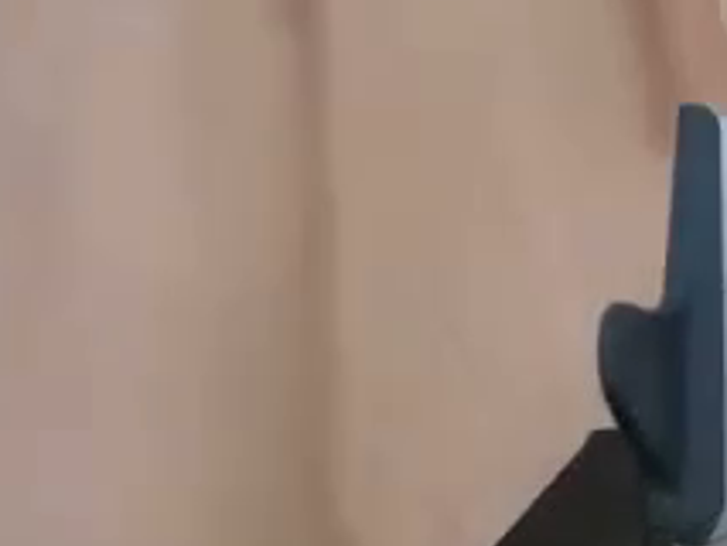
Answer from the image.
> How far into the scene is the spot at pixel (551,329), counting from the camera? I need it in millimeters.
215
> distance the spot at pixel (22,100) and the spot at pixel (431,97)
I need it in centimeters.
10.9
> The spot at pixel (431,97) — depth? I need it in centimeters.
25.6
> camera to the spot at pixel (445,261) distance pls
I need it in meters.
0.232
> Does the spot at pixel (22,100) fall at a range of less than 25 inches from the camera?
Yep
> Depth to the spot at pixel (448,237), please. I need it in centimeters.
23.5
